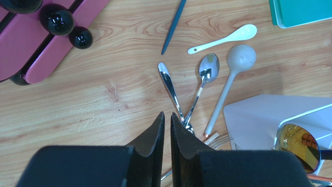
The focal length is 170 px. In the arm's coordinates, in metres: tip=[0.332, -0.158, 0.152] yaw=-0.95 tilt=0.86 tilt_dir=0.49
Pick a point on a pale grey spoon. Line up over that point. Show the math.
Pale grey spoon: pixel (237, 62)
Where the gripper would land: (156, 103)
Offset right in the image ≈ 0.133 m
Offset up in the image ≈ 0.071 m
Image right, in the arm's axes = (cos(yaw), sin(yaw)) = (cos(-0.95), sin(-0.95)) = (0.582, -0.813)
Image up, in the arm's axes = (-sin(yaw), cos(yaw)) = (0.813, 0.582)
Move = offset right × image right + offset up × image up = 0.133 × (0.582, -0.813) + 0.071 × (0.813, 0.582) = (0.135, -0.067) m
Goal = tip + move = (0.332, -0.158) + (0.135, -0.067) = (0.467, -0.225) m
Distance to move = √(0.135² + (-0.067)²) = 0.151 m
Lined up to begin with (within 0.02 m)? 0.151 ≥ 0.02, so no
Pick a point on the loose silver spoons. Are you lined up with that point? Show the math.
Loose silver spoons: pixel (208, 66)
Where the gripper would land: (156, 103)
Offset right in the image ≈ 0.090 m
Offset up in the image ≈ 0.066 m
Image right, in the arm's axes = (cos(yaw), sin(yaw)) = (cos(-0.95), sin(-0.95)) = (0.582, -0.813)
Image up, in the arm's axes = (-sin(yaw), cos(yaw)) = (0.813, 0.582)
Move = offset right × image right + offset up × image up = 0.090 × (0.582, -0.813) + 0.066 × (0.813, 0.582) = (0.106, -0.035) m
Goal = tip + move = (0.332, -0.158) + (0.106, -0.035) = (0.438, -0.193) m
Distance to move = √(0.106² + (-0.035)²) = 0.112 m
Lined up (within 0.02 m)? 0.112 ≥ 0.02, so no
